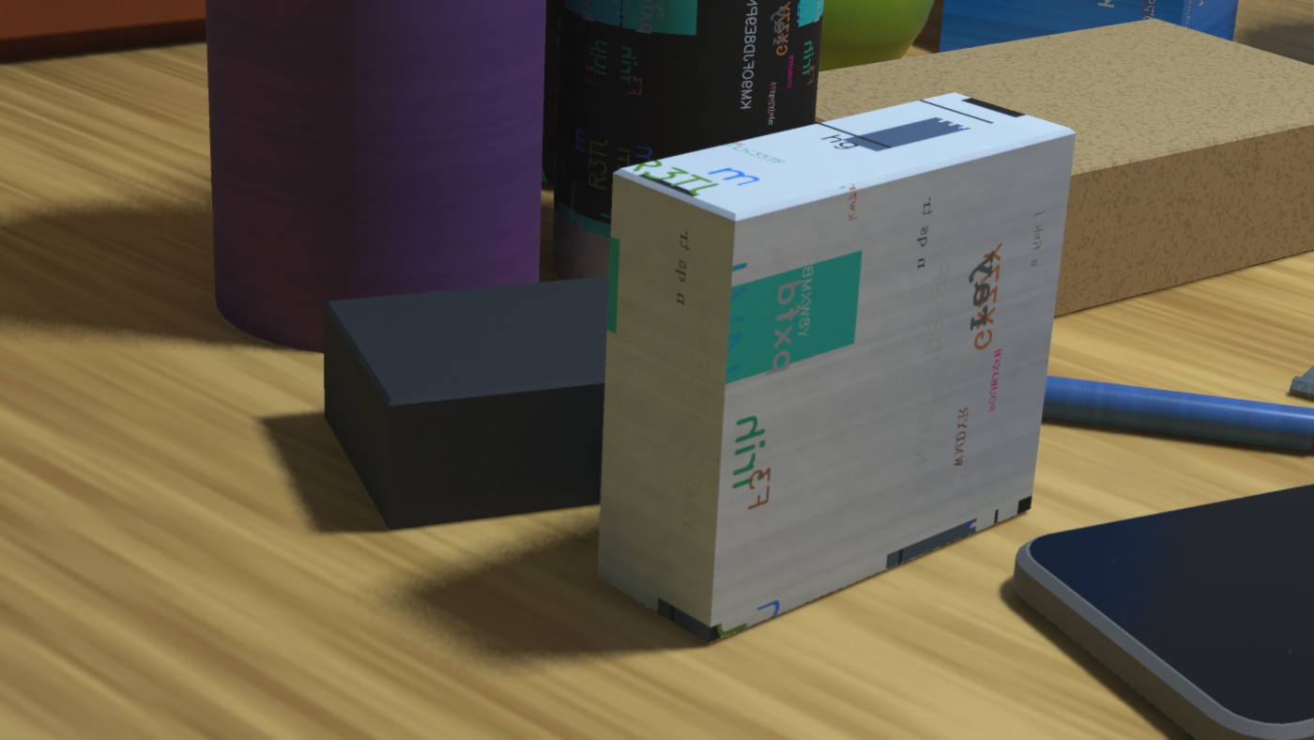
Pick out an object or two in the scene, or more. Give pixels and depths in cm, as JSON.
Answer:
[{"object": "box", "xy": [825, 353], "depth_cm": 35.6}]

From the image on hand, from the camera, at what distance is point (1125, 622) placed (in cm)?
35.7

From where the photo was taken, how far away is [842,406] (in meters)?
0.36

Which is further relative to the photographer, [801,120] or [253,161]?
[801,120]

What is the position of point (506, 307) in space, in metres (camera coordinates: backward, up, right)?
(-0.425, 0.012, -0.028)

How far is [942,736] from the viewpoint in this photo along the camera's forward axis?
33.9cm

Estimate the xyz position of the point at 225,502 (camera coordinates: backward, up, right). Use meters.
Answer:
(-0.400, -0.024, -0.076)

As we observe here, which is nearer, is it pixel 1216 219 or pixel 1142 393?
pixel 1142 393

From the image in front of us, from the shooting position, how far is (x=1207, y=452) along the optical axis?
439 mm

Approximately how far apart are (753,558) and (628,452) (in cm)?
2.6

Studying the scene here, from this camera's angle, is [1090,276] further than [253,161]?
Yes

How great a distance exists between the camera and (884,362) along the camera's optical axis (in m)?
0.37

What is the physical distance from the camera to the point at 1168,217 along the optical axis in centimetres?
51.3

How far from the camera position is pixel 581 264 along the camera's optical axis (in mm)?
501

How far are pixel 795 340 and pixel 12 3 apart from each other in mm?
368

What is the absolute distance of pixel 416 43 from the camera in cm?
44.1

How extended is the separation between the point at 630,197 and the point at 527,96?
0.398ft

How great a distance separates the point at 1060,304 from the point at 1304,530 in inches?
4.74
